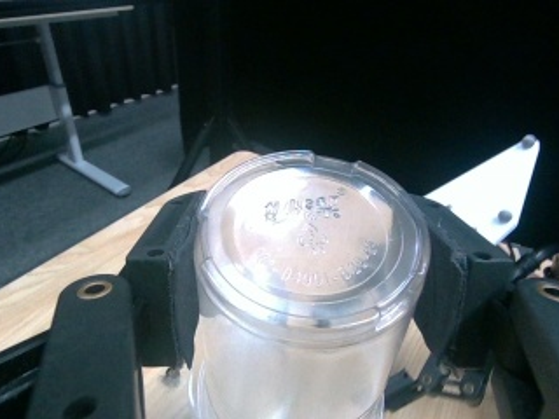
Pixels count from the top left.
Compute the norm of the vector from the spot at (411, 170) to the spot at (88, 217).
Options: 7.6 feet | 2.0 feet | 3.9 feet | 14.8 feet
3.9 feet
Estimate the distance from the camera to the spot at (96, 199).
Options: 2.5 feet | 5.1 feet
5.1 feet
distance from camera to the spot at (88, 217)?
Options: 2.2 feet | 4.8 feet | 21.2 feet | 10.0 feet
4.8 feet
